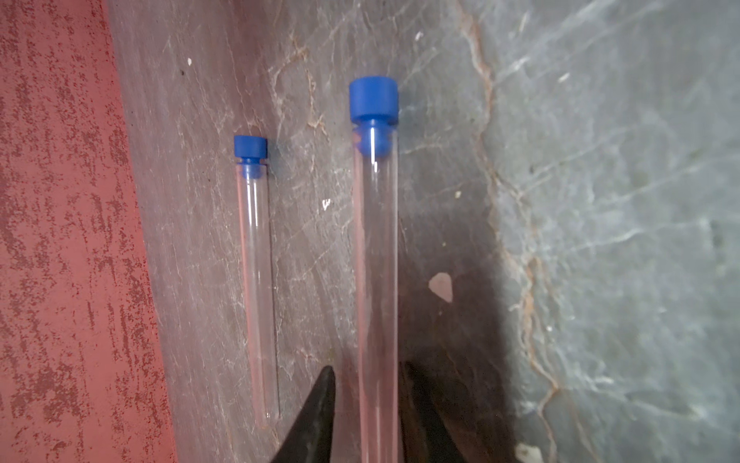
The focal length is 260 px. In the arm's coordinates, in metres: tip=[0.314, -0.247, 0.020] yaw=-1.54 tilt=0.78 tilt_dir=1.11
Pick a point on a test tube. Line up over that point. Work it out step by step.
Test tube: pixel (250, 147)
Where the gripper would land: (368, 377)
Offset right in the picture ≈ -0.080 m
Offset up in the picture ≈ 0.086 m
Picture right, in the arm's axes = (cos(yaw), sin(yaw)) = (cos(-1.54), sin(-1.54)) = (0.031, -1.000)
Picture up, in the arm's axes = (-sin(yaw), cos(yaw)) = (1.000, 0.031)
Move = offset right · picture right + offset up · picture up = -0.080 · (0.031, -1.000) + 0.086 · (1.000, 0.031) = (0.084, 0.083) m
New position = tip + move = (0.314, -0.247) + (0.084, 0.083) = (0.398, -0.164) m
Length of the move = √(0.084² + 0.083²) = 0.118 m
Already lined up (within 0.02 m)? 0.118 ≥ 0.02, so no
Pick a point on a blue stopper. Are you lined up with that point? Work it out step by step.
Blue stopper: pixel (374, 90)
Where the gripper would land: (368, 377)
Offset right in the picture ≈ 0.005 m
Offset up in the picture ≈ 0.091 m
Picture right, in the arm's axes = (cos(yaw), sin(yaw)) = (cos(-1.54), sin(-1.54)) = (0.031, -1.000)
Picture up, in the arm's axes = (-sin(yaw), cos(yaw)) = (1.000, 0.031)
Move = offset right · picture right + offset up · picture up = 0.005 · (0.031, -1.000) + 0.091 · (1.000, 0.031) = (0.091, -0.002) m
New position = tip + move = (0.314, -0.247) + (0.091, -0.002) = (0.405, -0.249) m
Length of the move = √(0.091² + (-0.002)²) = 0.091 m
Lined up (within 0.02 m)? 0.091 ≥ 0.02, so no
